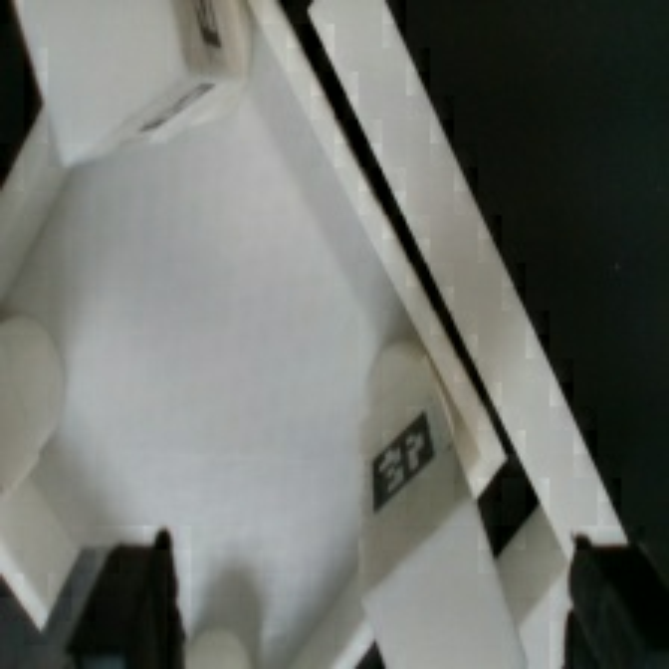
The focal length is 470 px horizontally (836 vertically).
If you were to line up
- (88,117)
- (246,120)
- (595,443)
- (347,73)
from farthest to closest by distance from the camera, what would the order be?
(595,443), (246,120), (347,73), (88,117)

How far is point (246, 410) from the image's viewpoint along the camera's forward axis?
206 mm

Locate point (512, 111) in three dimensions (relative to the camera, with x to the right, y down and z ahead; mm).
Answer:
(69, -49, 189)

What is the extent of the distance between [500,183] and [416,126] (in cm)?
5.0

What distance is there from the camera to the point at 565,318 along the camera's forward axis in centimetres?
20.1

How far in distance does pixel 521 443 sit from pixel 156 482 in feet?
0.507

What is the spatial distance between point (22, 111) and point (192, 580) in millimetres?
132

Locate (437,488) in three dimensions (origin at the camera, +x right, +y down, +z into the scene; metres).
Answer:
(0.025, 0.023, 0.122)

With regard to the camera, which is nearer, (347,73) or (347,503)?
(347,73)

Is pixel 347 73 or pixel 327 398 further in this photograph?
pixel 327 398

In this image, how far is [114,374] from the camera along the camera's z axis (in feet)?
0.672

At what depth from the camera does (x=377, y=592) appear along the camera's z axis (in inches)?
4.52

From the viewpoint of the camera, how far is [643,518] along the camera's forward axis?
0.214 metres

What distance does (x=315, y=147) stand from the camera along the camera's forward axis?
19.0 centimetres

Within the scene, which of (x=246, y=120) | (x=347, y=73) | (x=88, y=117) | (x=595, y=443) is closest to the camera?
(x=88, y=117)

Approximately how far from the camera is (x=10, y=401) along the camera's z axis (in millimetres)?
175

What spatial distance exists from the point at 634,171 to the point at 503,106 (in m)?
0.056

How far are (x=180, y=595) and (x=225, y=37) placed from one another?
0.147m

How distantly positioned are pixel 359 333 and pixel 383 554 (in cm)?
8.5

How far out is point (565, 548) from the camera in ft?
0.609

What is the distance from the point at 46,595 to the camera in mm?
196

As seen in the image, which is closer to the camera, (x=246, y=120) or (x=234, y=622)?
(x=246, y=120)

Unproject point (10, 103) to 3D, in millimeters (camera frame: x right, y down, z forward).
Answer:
(-132, -51, 190)
